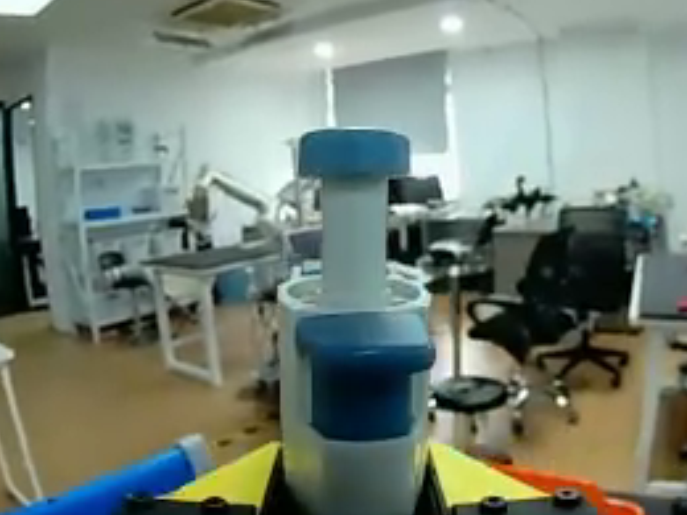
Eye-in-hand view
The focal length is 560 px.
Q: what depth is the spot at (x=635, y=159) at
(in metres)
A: 4.58
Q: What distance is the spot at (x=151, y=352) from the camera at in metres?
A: 4.02
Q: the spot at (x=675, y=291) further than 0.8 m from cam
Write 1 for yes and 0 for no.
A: 1
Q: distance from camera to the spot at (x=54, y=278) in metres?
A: 4.75
